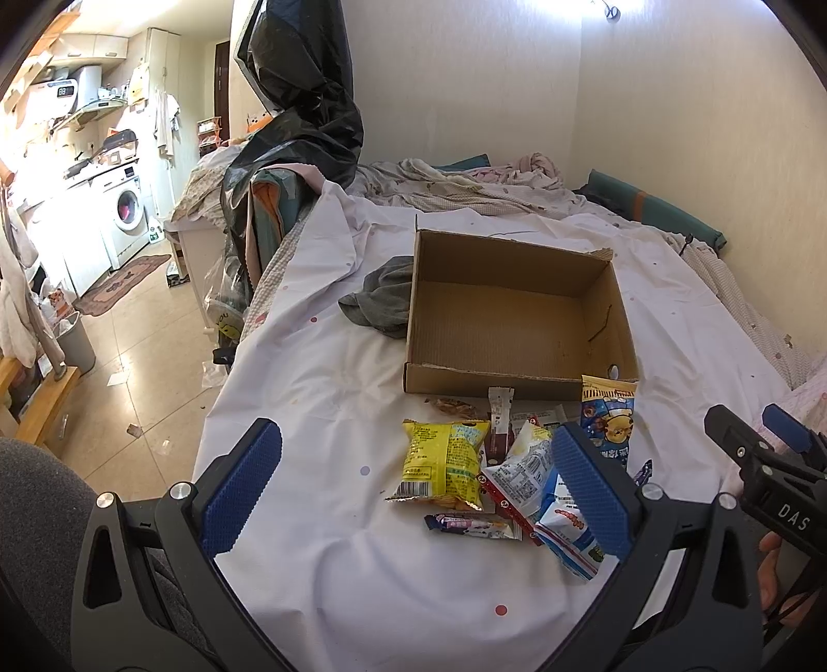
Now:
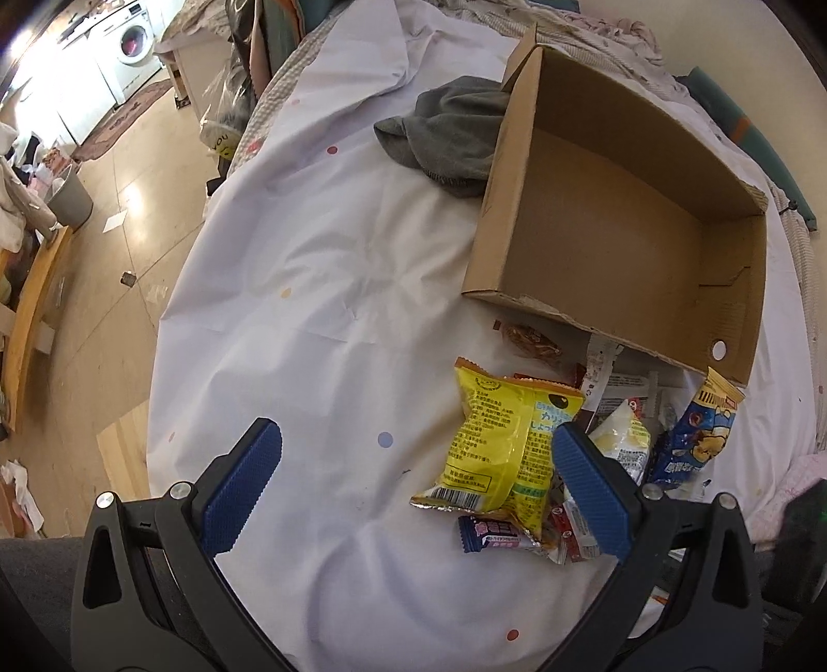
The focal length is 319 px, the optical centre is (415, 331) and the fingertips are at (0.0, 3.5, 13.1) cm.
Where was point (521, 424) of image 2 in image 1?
[443, 435]
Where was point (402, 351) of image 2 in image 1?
[369, 421]
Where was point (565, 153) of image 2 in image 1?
[455, 291]
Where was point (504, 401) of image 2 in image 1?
[431, 428]
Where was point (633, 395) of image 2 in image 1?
[532, 416]
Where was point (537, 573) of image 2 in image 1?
[504, 555]
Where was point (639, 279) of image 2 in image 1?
[528, 353]
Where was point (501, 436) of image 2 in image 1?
[432, 444]
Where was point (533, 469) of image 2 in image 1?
[457, 458]
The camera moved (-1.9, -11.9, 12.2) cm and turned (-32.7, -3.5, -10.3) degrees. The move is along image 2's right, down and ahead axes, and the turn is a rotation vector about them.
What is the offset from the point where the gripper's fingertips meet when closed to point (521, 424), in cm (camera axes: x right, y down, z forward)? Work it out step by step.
Same point in image 1: (443, 435)
Lens distortion: small
With the camera's turn undone = (443, 435) rotated by (32.7, 3.5, 10.3) degrees = (460, 254)
Parallax in y = 254 - 424 = -170 px
Pixels from centre = 254 - 331 = -77 px
Depth = (focal length * move down - pixels from centre * move ahead) / parallax = (319 * (-11.9) - (-77) * 12.2) / (-170) = (-3796.1 - (-939.4)) / (-170) = -2856.7 / (-170) = 16.8 cm
Right of the camera ≈ 6.0 cm
Down from the camera ≈ 5.3 cm
Offset = (right, down, depth) - fingertips = (6.0, 5.3, 16.8) - (0.0, 3.5, 13.1) = (6.0, 1.8, 3.7) cm
Between the fingers? no
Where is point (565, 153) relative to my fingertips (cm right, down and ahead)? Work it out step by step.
Same point in image 1: (455, 291)
Lens distortion: too large to triangulate
Depth by eye ≈ 23.8 cm
Right of the camera ≈ 13.9 cm
Down from the camera ≈ -16.5 cm
Offset = (right, down, depth) - fingertips = (13.9, -16.5, 23.8) - (0.0, 3.5, 13.1) = (13.9, -20.0, 10.7) cm
Between the fingers? no
